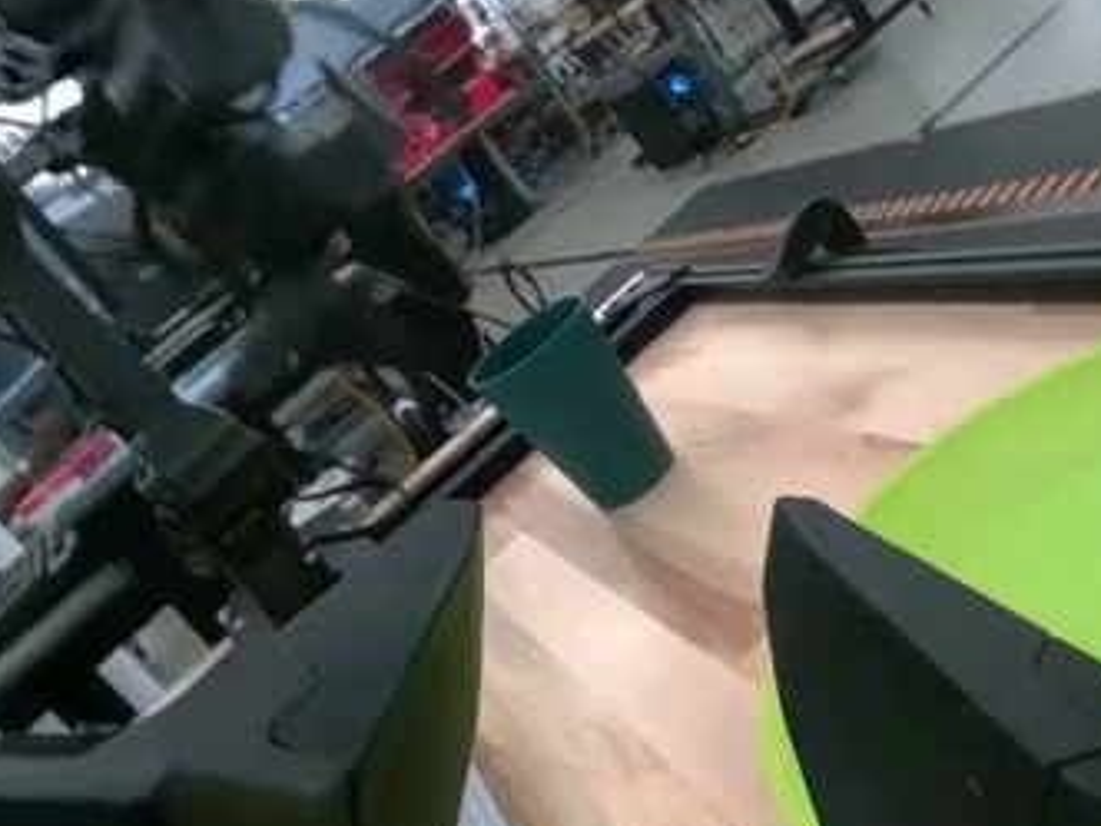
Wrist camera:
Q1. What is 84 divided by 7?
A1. 84 divided by 7 is 12.

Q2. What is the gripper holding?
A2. The gripper isn't holding anything; its fingers are open.

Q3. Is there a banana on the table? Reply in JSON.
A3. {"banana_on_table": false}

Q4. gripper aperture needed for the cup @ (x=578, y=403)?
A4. approximately 6.8 cm

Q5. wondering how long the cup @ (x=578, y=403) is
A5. approximately 12.5 cm

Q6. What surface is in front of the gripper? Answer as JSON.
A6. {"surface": "light wooden tabletop"}

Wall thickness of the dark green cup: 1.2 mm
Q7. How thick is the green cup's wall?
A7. 1.2 mm

